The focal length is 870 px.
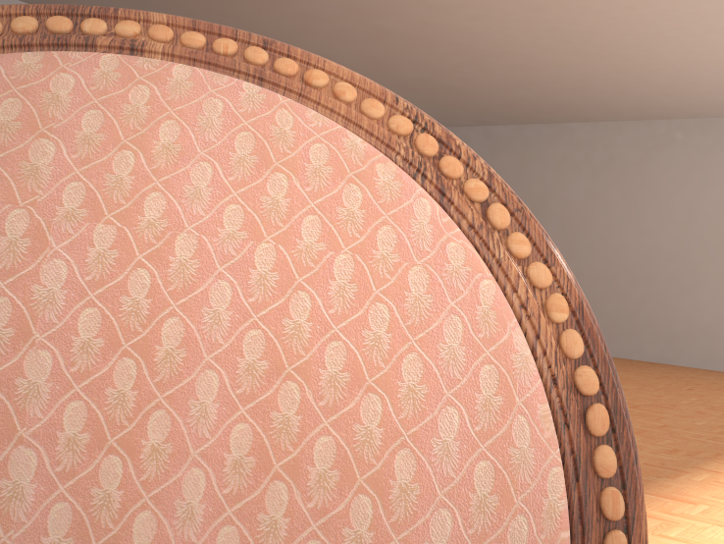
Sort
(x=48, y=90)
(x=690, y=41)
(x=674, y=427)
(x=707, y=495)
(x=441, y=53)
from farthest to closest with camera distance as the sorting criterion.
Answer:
(x=441, y=53) > (x=690, y=41) > (x=674, y=427) > (x=707, y=495) > (x=48, y=90)

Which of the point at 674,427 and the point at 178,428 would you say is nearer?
the point at 178,428

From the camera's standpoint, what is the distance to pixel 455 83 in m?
13.3

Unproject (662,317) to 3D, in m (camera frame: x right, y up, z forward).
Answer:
(4.90, -0.74, 14.19)

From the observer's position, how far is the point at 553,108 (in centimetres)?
1435

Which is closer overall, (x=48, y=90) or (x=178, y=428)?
(x=178, y=428)

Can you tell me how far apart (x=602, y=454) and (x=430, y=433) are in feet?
0.21

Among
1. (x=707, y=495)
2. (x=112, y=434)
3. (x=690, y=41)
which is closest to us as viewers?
(x=112, y=434)

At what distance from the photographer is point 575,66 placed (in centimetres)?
1168

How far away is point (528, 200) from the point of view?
621 inches

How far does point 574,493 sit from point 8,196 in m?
0.21

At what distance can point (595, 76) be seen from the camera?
12076mm

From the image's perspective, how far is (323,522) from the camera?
10.6 inches

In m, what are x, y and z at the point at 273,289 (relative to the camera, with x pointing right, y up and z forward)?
(-0.03, -0.01, 0.28)

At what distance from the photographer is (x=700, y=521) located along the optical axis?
355 centimetres

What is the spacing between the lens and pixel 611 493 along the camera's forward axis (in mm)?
292

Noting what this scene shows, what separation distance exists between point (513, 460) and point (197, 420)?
0.10m

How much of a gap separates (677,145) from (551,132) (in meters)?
2.26

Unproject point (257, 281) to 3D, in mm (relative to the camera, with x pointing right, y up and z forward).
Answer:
(-34, -3, 282)

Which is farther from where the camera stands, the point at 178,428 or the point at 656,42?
the point at 656,42

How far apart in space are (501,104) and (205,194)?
14614mm

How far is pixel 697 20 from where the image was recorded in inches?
369

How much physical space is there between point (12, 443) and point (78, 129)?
0.10 meters
